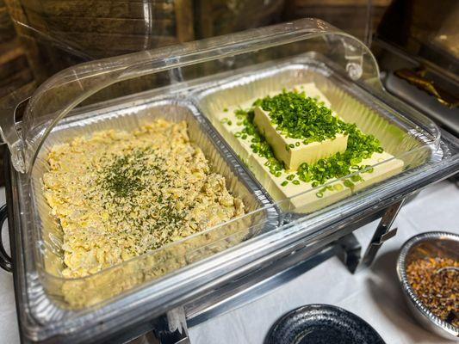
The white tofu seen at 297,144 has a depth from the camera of 60 centimetres.
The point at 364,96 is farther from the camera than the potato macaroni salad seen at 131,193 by 12 centimetres.
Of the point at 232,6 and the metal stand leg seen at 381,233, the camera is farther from the point at 232,6.
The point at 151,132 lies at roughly 67 centimetres from the camera.
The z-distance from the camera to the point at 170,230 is 55 centimetres.
